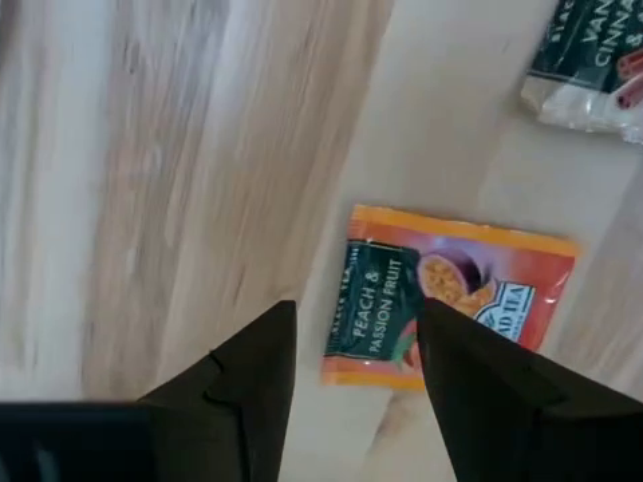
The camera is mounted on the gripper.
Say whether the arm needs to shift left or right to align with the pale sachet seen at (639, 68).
right
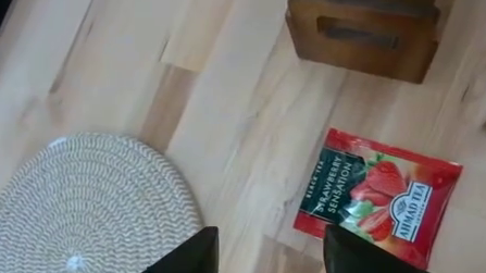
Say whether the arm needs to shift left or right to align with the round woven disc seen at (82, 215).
left
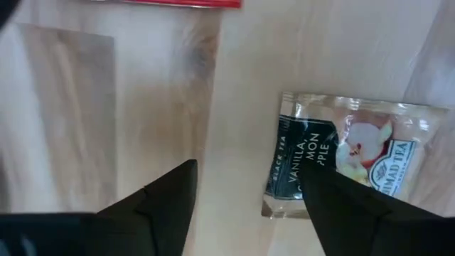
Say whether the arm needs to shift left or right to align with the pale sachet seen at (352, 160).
right
